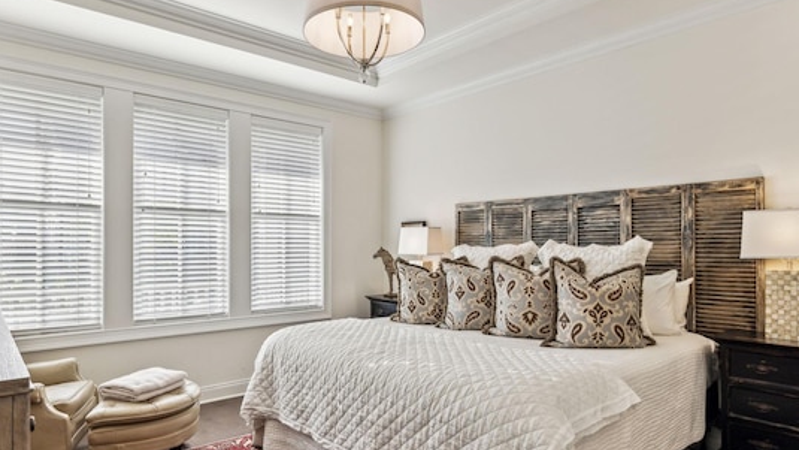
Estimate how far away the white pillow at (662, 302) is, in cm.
294.9
